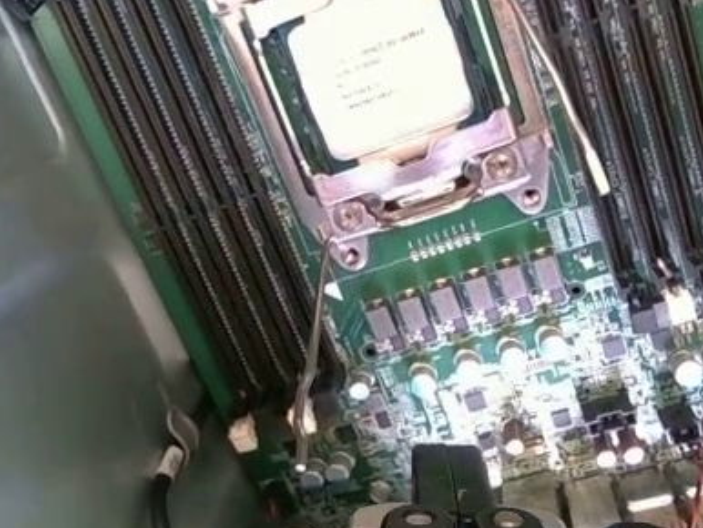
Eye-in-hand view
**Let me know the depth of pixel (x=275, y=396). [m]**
Looks like 0.227 meters.

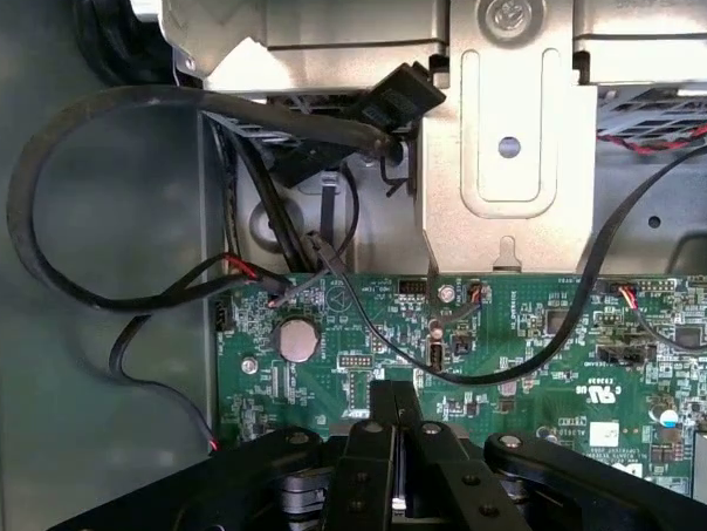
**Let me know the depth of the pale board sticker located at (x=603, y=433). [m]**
Looks like 0.213 meters.

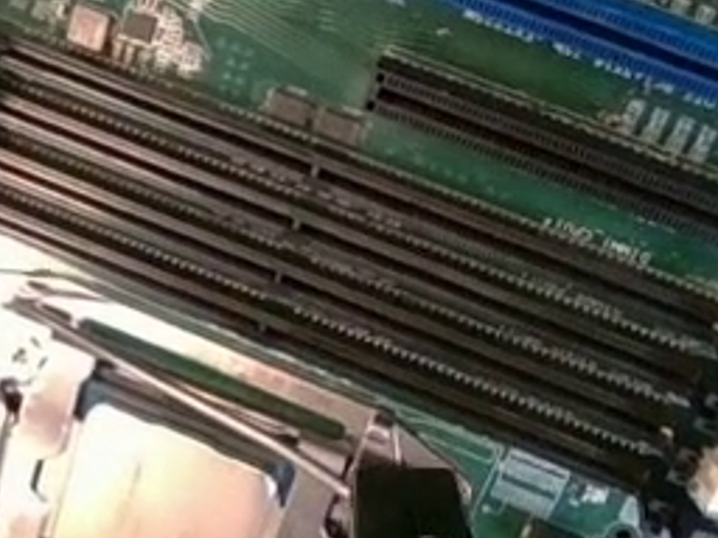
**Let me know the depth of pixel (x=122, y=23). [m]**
Looks like 0.185 meters.

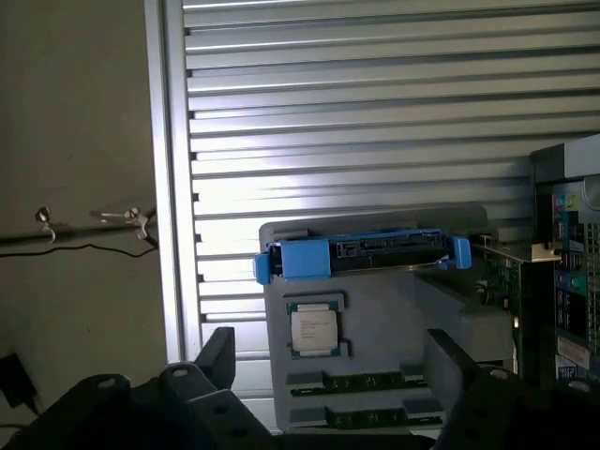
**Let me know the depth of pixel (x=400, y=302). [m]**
Looks like 0.353 meters.

